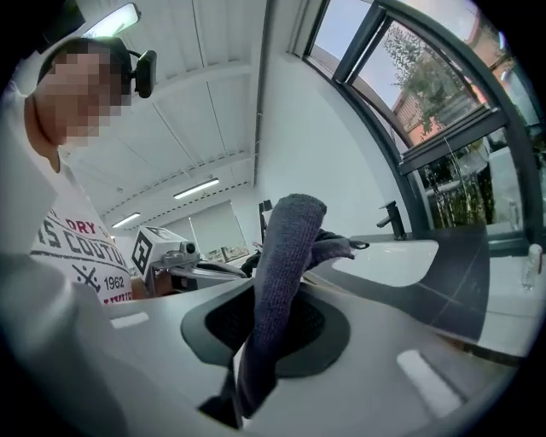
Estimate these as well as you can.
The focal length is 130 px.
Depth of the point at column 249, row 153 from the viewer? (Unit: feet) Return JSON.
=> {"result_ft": 9.5}
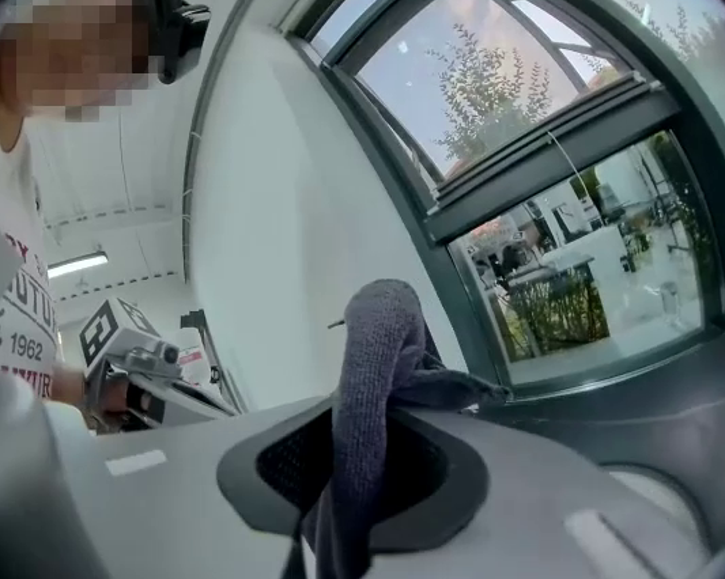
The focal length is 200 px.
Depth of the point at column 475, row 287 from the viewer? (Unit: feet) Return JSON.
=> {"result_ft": 1.9}
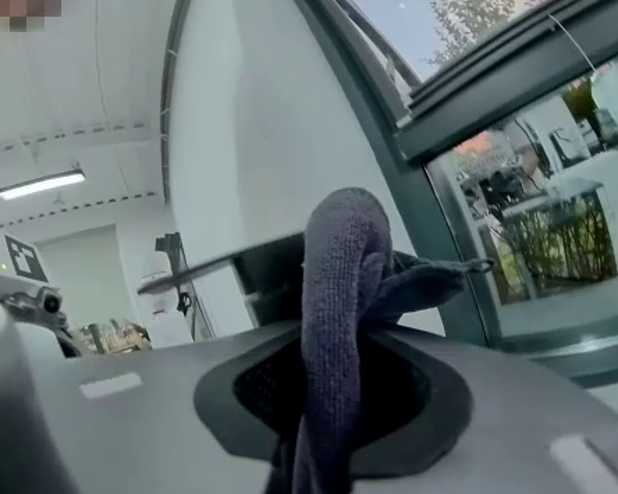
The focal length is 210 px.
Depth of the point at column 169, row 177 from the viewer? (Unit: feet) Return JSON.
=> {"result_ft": 9.5}
